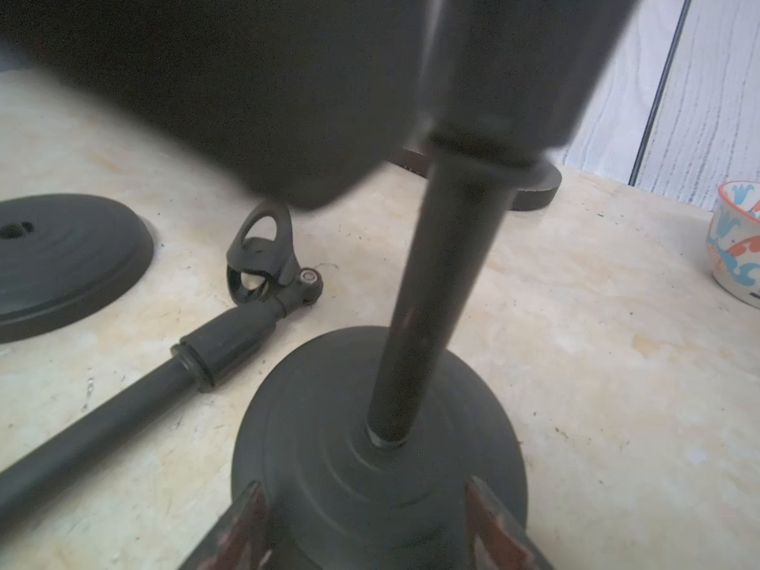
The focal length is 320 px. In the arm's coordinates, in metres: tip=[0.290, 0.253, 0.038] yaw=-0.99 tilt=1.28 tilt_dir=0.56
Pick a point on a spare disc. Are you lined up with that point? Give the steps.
Spare disc: pixel (23, 267)
Where the gripper would land if lowered vertically: (364, 500)
Offset right in the picture: about -0.173 m
Offset up in the picture: about 0.091 m
Picture right, in the arm's axes = (cos(yaw), sin(yaw)) = (cos(-0.99), sin(-0.99)) = (0.549, -0.836)
Picture up, in the arm's axes = (-sin(yaw), cos(yaw)) = (0.836, 0.549)
Move = offset right * picture right + offset up * picture up = -0.173 * (0.549, -0.836) + 0.091 * (0.836, 0.549) = (-0.019, 0.195) m
Goal = tip + move = (0.290, 0.253) + (-0.019, 0.195) = (0.271, 0.448) m
Length of the move = sqrt((-0.019)^2 + 0.195^2) = 0.196 m
Lined up (within 0.02 m)? 0.196 >= 0.02, so no
